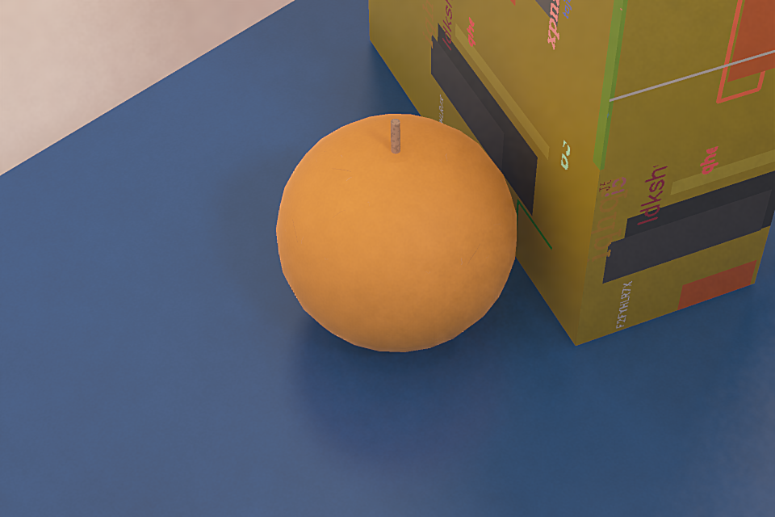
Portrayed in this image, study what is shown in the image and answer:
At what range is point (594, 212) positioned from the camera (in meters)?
0.35

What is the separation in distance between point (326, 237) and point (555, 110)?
6.9cm

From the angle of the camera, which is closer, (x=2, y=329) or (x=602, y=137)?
(x=602, y=137)

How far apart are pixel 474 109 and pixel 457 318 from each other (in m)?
0.08

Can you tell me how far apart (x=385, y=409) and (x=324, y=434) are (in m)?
0.02

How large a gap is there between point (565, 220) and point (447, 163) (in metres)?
0.04

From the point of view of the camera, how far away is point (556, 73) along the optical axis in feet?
1.14

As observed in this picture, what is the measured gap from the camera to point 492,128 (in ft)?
1.31

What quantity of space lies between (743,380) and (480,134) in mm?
107

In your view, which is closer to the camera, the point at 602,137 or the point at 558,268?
the point at 602,137

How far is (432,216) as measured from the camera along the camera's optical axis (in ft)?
1.14

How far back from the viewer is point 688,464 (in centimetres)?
36.2

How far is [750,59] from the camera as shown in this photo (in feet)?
1.09

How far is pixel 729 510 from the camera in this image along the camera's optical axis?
35.2 centimetres

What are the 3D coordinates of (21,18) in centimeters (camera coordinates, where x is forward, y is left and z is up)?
(57.5, 15.7, 10.3)

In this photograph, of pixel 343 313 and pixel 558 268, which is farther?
pixel 558 268

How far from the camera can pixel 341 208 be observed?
35.0 centimetres

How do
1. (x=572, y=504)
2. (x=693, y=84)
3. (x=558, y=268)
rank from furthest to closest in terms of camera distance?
(x=558, y=268) → (x=572, y=504) → (x=693, y=84)

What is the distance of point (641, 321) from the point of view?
1.295ft

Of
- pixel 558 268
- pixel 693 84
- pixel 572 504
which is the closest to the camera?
pixel 693 84

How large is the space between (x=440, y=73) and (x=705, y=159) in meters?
0.11

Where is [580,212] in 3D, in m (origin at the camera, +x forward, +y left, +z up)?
(0.358, -0.052, 0.012)

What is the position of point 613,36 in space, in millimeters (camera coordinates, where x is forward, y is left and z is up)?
(310, -52, 51)
